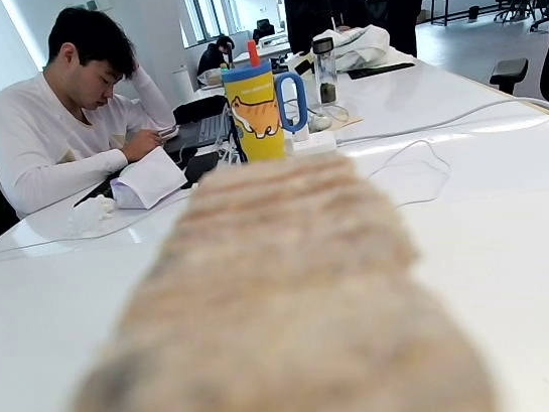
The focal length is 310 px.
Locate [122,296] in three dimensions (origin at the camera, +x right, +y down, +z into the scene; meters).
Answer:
(-0.202, 0.121, 0.394)

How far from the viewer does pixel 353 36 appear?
4.260 feet

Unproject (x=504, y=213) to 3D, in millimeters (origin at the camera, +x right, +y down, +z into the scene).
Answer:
(277, 9, 378)

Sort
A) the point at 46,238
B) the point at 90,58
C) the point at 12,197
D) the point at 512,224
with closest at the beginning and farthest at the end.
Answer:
the point at 512,224 < the point at 46,238 < the point at 12,197 < the point at 90,58

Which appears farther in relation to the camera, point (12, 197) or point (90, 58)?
point (90, 58)

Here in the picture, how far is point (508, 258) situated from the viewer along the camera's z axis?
31.6cm

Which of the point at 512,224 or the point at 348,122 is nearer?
the point at 512,224

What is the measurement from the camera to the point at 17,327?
38.1 cm

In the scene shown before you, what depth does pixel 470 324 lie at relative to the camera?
26.2 centimetres

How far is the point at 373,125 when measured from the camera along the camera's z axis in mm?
743

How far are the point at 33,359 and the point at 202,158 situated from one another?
1.791 feet

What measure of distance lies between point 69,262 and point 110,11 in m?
2.141

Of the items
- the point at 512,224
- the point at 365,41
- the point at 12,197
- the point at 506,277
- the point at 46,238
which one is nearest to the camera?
the point at 506,277

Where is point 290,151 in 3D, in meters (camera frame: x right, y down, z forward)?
(0.034, -0.114, 0.651)

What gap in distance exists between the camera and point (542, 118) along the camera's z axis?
574mm

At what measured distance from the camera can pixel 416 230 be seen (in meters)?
0.384

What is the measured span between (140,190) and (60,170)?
326 mm

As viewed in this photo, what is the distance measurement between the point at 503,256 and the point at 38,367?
50.9cm

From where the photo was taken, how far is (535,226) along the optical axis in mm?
348

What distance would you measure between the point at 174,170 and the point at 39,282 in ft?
1.035

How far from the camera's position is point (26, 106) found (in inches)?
32.39

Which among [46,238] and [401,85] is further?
[401,85]

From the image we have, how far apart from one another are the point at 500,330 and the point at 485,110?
573 mm
